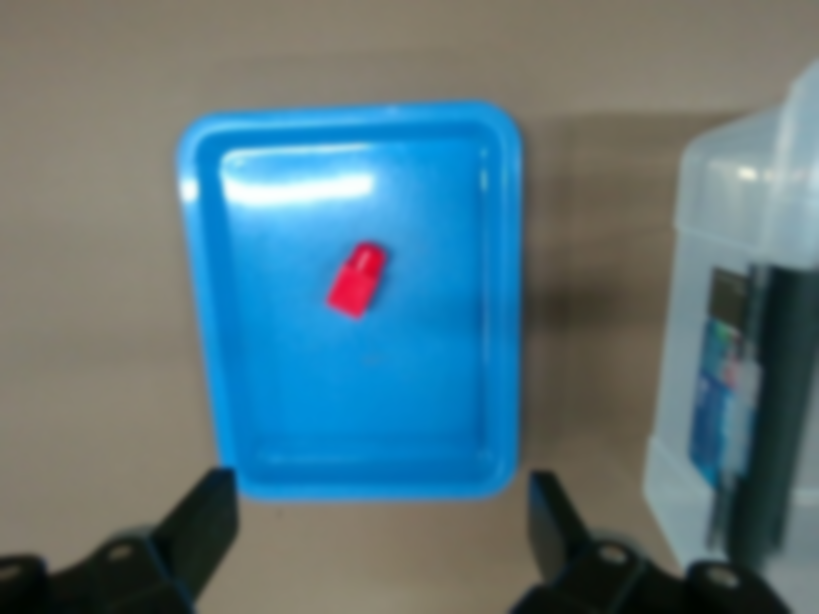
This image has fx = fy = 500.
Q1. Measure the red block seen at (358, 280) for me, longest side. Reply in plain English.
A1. The object referred to as the red block seen at (358, 280) is roughly 6.1 cm long.

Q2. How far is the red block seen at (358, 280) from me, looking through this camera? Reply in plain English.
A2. Looking through the camera, the red block seen at (358, 280) is about 39.8 cm away.

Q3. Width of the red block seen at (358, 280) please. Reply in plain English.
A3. Width-wise, the red block seen at (358, 280) comes in at 3.3 cm.

